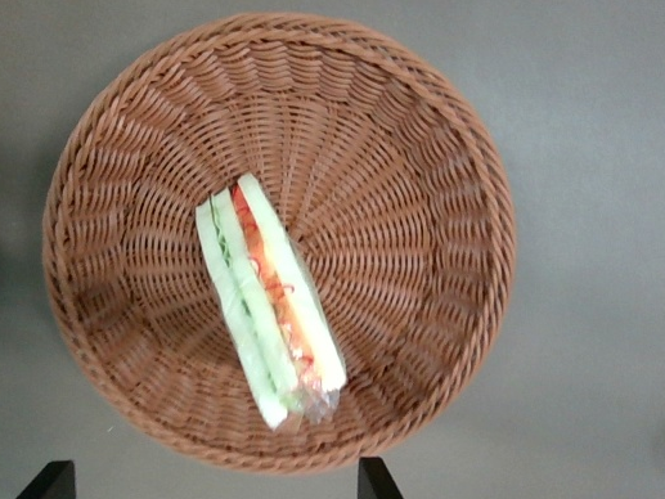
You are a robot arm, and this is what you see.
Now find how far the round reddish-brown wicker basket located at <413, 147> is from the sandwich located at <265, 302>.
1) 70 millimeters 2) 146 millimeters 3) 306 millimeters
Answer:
2
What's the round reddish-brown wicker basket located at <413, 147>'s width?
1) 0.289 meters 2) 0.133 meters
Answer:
1
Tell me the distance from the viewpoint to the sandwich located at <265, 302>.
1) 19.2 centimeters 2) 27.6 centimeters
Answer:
2
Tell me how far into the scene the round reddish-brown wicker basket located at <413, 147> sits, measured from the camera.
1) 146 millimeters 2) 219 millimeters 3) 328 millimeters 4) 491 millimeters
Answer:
3
